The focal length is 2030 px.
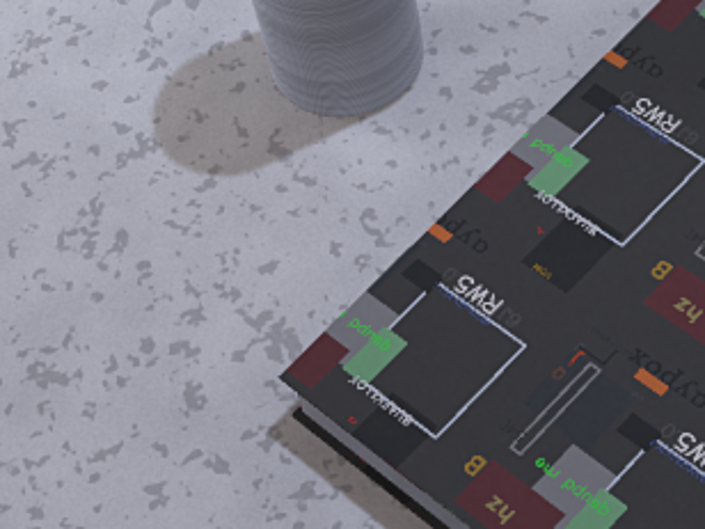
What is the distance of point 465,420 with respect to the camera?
1.296 ft

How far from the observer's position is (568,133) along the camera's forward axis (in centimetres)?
42.8

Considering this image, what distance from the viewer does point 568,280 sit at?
1.341ft

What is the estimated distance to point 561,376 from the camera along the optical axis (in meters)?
0.40

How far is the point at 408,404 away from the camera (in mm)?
399

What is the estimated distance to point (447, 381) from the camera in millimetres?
400

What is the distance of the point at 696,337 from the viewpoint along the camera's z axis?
1.306ft

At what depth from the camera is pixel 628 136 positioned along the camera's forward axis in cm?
42.6
